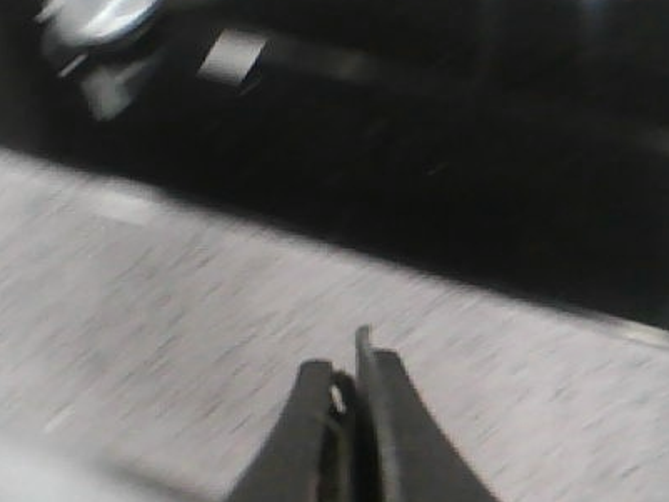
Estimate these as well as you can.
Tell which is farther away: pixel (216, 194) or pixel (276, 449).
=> pixel (216, 194)
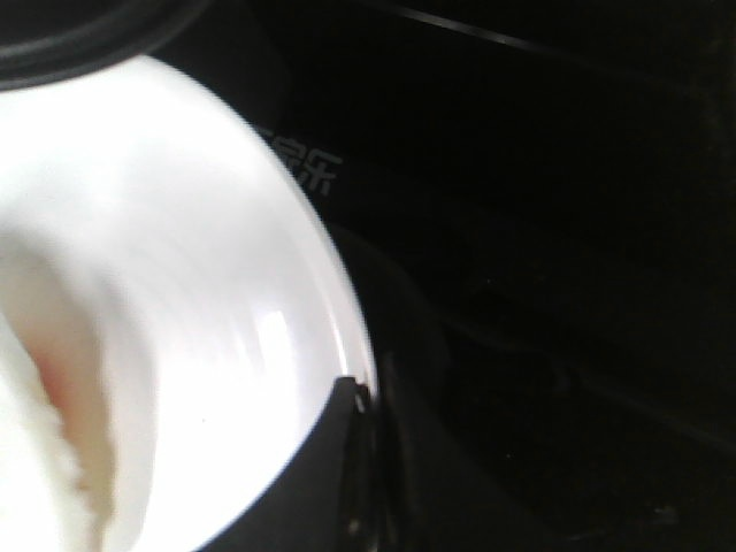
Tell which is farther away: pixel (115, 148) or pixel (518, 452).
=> pixel (518, 452)
